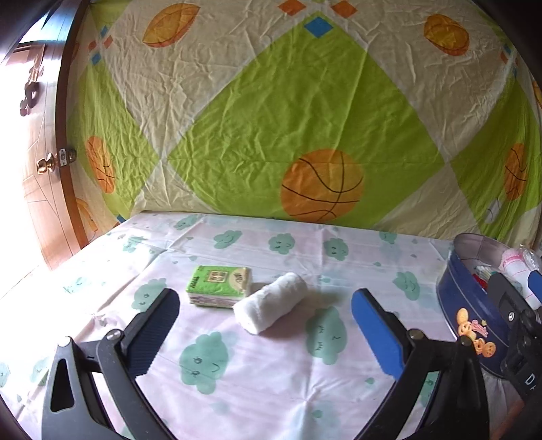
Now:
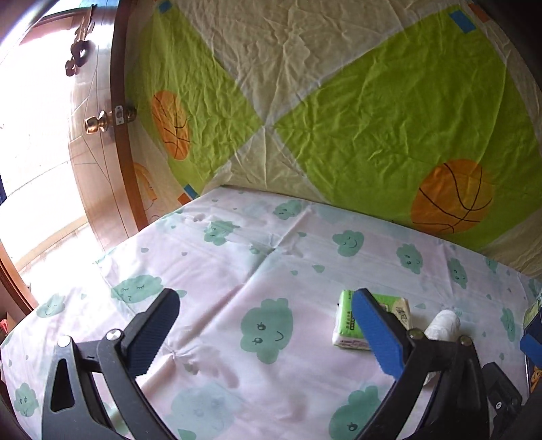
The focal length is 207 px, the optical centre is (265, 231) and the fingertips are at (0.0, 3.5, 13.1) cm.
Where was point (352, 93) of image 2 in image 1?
[216, 123]
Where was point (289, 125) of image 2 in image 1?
[177, 156]
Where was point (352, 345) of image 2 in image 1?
[200, 301]
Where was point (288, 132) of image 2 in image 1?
[176, 162]
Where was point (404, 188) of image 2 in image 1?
[268, 188]
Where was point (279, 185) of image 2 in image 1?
[179, 204]
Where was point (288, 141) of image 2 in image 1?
[177, 169]
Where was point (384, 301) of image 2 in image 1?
[227, 270]
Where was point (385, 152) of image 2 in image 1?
[246, 162]
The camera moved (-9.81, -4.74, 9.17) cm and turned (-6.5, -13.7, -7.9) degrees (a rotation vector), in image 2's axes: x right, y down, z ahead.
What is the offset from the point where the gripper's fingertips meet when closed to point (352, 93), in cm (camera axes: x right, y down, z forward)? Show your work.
Match in image 1: (216, 123)
Lens distortion: too large to triangulate
Depth by eye ≈ 21.3 cm
Right of the camera ≈ 11.7 cm
Down from the camera ≈ -18.4 cm
From the fingertips = (right, down, depth) - fingertips = (11.7, -18.4, 21.3) - (0.0, 3.5, 13.1) = (11.7, -21.9, 8.2) cm
If I closed now, would that point be between the fingertips? no
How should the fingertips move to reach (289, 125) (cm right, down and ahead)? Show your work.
Match in image 1: (177, 156)
Lens distortion: too large to triangulate
Depth by eye ≈ 28.2 cm
Right of the camera ≈ 3.7 cm
Down from the camera ≈ -16.0 cm
From the fingertips = (right, down, depth) - fingertips = (3.7, -16.0, 28.2) - (0.0, 3.5, 13.1) = (3.7, -19.5, 15.1) cm
If I closed now, would that point be between the fingertips? no
